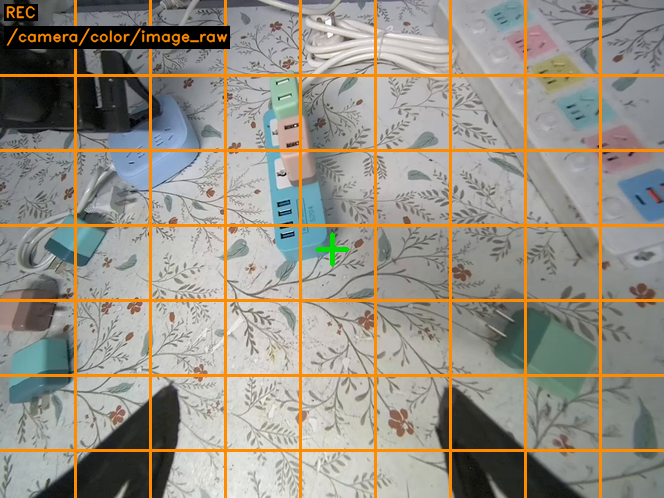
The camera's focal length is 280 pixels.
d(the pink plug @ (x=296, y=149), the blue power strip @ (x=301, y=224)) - 6.3 centimetres
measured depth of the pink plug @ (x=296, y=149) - 22.7 centimetres
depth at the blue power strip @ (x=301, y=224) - 25.6 centimetres
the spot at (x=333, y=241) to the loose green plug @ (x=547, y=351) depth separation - 7.2 centimetres
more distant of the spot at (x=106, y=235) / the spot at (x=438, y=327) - The spot at (x=106, y=235)
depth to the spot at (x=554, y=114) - 25.6 centimetres
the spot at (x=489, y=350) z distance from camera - 23.6 centimetres
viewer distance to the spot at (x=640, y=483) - 20.4 centimetres
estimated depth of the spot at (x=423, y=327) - 24.7 centimetres
